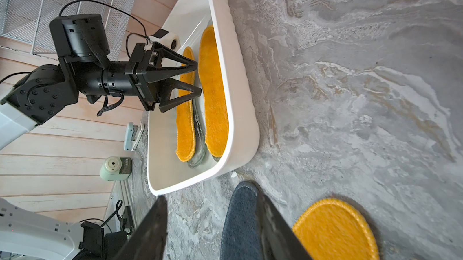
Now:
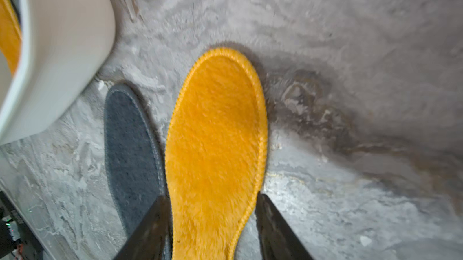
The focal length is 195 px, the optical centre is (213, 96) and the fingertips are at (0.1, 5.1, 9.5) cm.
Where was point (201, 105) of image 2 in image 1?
[319, 237]
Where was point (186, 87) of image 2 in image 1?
[306, 215]
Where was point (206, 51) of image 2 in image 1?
[330, 198]
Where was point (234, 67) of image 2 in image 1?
[353, 223]
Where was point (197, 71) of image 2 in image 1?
[319, 209]
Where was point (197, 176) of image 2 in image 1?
out of view
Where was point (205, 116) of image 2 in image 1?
[321, 247]
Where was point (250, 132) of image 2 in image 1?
out of view
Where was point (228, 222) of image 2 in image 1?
out of view
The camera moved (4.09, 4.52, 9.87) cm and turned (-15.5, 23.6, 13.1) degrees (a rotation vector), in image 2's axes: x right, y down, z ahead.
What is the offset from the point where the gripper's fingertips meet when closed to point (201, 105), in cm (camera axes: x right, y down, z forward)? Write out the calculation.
Same point in image 1: (319, 237)
Lens distortion: small, but non-square pixels can throw off triangulation
Estimated depth ≈ 14.0 cm
Right of the camera = (x - centre x) × depth / focal length = (201 - 213) × 14.0 / 195 = -0.9 cm
Down from the camera = (y - centre y) × depth / focal length = (105 - 96) × 14.0 / 195 = 0.6 cm
From the fingertips = (right, down, depth) - fingertips = (-0.9, 0.6, 14.0) - (0.1, 5.1, 9.5) = (-1.0, -4.5, 4.5) cm
If I closed now, would that point be between the fingertips? no
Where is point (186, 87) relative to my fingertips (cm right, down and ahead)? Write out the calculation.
Same point in image 1: (306, 215)
Lens distortion: small, but non-square pixels can throw off triangulation
Estimated depth ≈ 14.7 cm
Right of the camera = (x - centre x) × depth / focal length = (186 - 213) × 14.7 / 195 = -2.0 cm
Down from the camera = (y - centre y) × depth / focal length = (87 - 96) × 14.7 / 195 = -0.7 cm
From the fingertips = (right, down, depth) - fingertips = (-2.0, -0.7, 14.7) - (0.1, 5.1, 9.5) = (-2.1, -5.8, 5.2) cm
If I closed now, would that point be between the fingertips? no
